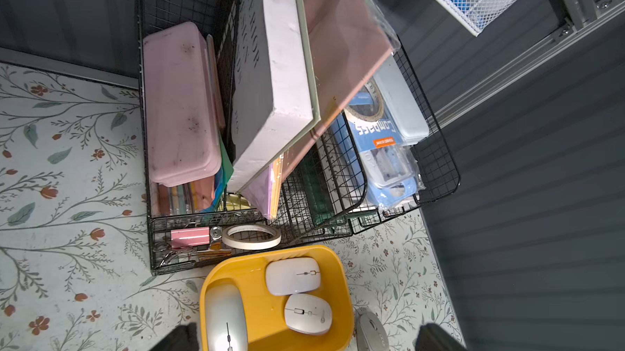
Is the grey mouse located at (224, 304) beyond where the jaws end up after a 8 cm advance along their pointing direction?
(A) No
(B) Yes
B
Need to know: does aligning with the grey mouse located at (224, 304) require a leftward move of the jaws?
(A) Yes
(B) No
A
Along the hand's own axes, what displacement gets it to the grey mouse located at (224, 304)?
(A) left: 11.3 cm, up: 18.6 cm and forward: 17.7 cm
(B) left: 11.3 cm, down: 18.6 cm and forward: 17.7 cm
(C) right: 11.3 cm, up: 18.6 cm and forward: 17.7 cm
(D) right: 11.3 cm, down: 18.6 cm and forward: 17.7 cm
B
